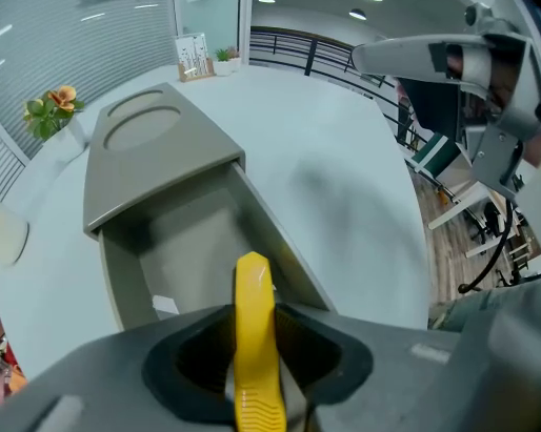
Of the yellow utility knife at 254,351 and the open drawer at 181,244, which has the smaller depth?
yellow utility knife
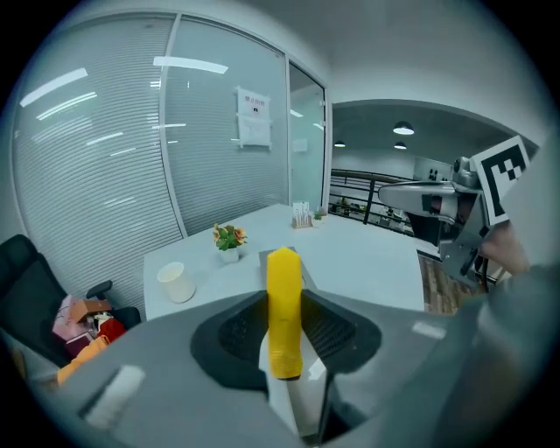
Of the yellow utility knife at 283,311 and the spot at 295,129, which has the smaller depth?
yellow utility knife at 283,311
